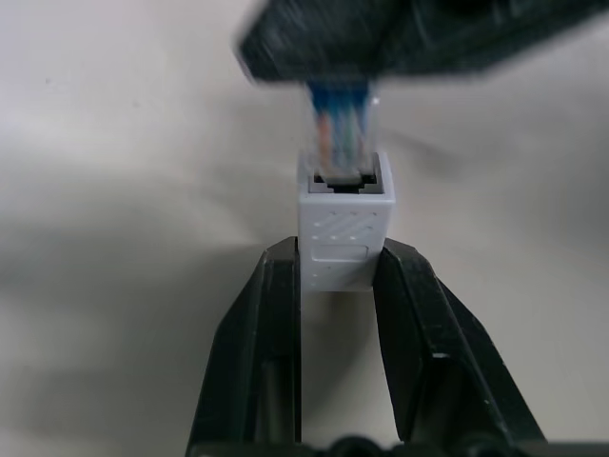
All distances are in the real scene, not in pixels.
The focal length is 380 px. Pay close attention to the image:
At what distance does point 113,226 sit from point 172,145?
30 millimetres

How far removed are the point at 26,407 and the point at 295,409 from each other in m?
0.064

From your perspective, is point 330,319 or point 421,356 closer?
point 421,356

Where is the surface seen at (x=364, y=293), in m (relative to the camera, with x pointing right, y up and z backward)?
(0.016, -0.017, -0.097)

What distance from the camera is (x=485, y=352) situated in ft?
0.201

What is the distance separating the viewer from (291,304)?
0.068 m

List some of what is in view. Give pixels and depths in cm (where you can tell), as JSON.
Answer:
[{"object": "white coupler", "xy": [343, 238], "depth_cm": 8.1}, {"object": "clear plug", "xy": [340, 124]}]

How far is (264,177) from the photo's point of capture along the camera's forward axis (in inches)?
4.38

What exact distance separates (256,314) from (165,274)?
4.3 cm

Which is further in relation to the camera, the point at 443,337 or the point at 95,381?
the point at 95,381

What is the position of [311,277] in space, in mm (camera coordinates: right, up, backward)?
(2, -12, -91)

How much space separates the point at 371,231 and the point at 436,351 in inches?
1.11

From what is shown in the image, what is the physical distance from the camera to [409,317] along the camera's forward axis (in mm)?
66

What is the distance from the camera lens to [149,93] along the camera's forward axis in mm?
121

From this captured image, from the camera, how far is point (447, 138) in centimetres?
11.7

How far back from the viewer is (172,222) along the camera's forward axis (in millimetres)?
104

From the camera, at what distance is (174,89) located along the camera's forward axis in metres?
0.122
